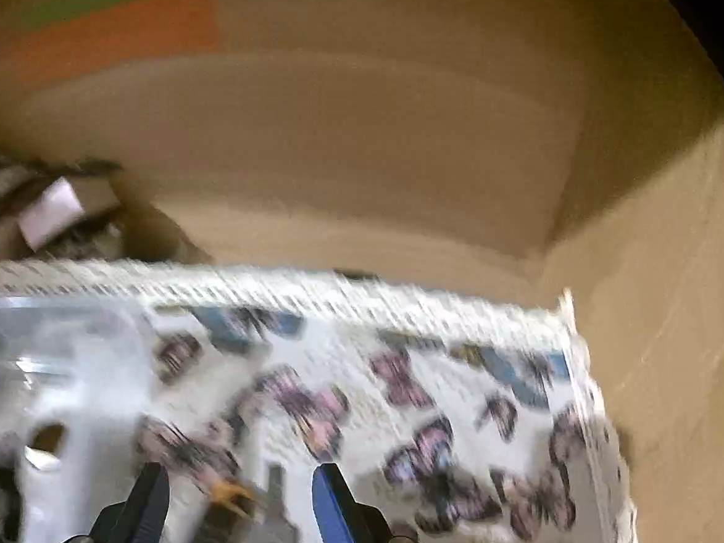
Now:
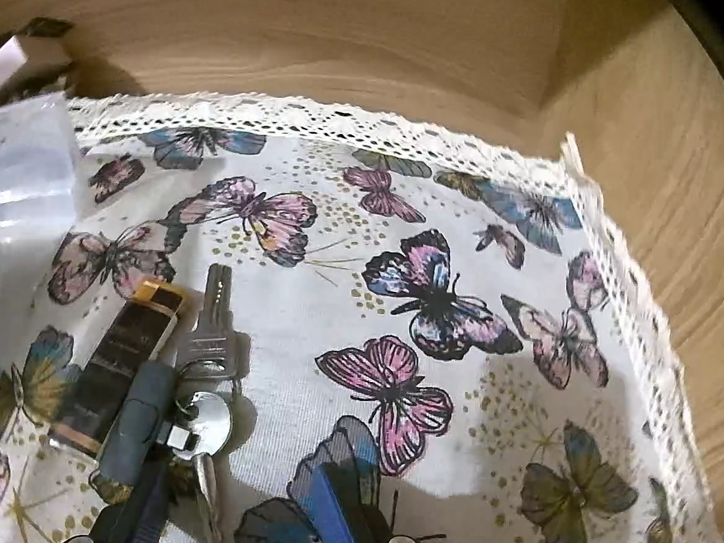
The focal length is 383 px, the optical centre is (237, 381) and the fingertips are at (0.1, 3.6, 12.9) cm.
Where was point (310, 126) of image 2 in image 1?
[343, 305]
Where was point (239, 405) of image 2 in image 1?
out of view
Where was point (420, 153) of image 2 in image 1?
[436, 328]
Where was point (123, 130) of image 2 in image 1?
[178, 299]
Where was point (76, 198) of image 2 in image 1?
[147, 381]
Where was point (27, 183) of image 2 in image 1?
[97, 354]
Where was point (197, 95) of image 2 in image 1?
[243, 268]
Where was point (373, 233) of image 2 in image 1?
[392, 425]
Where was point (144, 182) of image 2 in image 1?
[205, 367]
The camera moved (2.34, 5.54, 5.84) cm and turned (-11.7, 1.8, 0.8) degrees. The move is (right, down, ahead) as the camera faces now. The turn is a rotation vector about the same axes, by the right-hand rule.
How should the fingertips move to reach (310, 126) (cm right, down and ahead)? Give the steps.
Match in image 1: (343, 305)
Lens distortion: too large to triangulate
Depth by eye ≈ 21.8 cm
Right of the camera ≈ 5.0 cm
Down from the camera ≈ -17.6 cm
Offset = (right, down, depth) − fingertips = (5.0, -17.6, 21.8) − (0.1, 3.6, 12.9) = (4.9, -21.2, 8.9) cm
If I closed now, would that point be between the fingertips? no
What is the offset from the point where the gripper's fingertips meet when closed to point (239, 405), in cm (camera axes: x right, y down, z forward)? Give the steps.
Match in image 1: out of view, so can't triangulate
Depth by eye ≈ 13.6 cm
Right of the camera = (x − centre x) × depth / focal length = (239 − 237) × 13.6 / 383 = 0.1 cm
Down from the camera = (y − centre y) × depth / focal length = (405 − 381) × 13.6 / 383 = 0.9 cm
Offset = (right, down, depth) − fingertips = (0.1, 0.9, 13.6) − (0.1, 3.6, 12.9) = (0.0, -2.7, 0.7) cm
If I closed now, would that point be between the fingertips? no
